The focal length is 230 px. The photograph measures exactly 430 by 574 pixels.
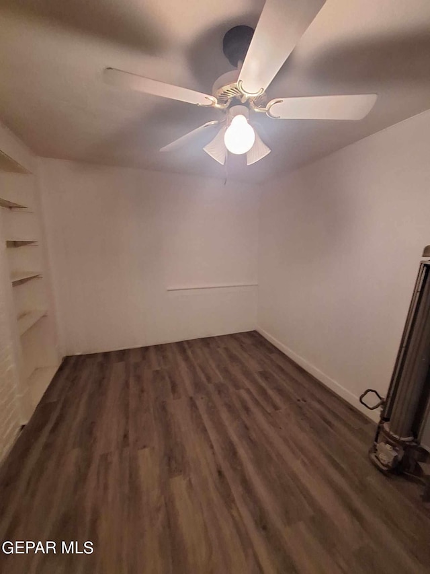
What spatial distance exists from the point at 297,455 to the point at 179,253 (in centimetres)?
243

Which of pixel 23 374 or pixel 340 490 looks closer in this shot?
pixel 340 490

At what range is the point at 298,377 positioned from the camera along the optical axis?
2463 millimetres

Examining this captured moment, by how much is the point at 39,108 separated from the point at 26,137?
2.13 ft

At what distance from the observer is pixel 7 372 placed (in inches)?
64.1

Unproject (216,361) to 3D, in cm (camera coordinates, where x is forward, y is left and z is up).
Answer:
(275, -2, -88)

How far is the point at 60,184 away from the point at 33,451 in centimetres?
247

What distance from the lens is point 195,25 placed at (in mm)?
892

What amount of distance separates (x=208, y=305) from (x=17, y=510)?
8.23 feet

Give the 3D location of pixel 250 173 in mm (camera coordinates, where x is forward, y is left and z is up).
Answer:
(2807, -425, 1369)

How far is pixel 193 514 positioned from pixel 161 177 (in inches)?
121

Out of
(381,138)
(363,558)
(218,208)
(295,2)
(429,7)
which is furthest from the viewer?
(218,208)

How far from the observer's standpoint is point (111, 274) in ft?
9.40

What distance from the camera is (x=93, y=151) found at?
2.21m

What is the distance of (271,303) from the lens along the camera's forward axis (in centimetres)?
326

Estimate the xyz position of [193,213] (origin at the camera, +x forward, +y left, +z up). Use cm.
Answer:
(306, 28, 96)

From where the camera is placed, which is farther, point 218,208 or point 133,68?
point 218,208

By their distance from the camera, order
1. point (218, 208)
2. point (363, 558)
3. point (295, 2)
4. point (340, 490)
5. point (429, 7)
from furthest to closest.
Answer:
point (218, 208), point (340, 490), point (363, 558), point (429, 7), point (295, 2)

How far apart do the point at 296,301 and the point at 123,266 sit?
2141 millimetres

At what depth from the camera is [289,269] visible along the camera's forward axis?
2.82 m

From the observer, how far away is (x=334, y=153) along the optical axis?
2090 mm

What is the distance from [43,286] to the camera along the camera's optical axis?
2.41 meters

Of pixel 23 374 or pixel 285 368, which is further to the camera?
pixel 285 368
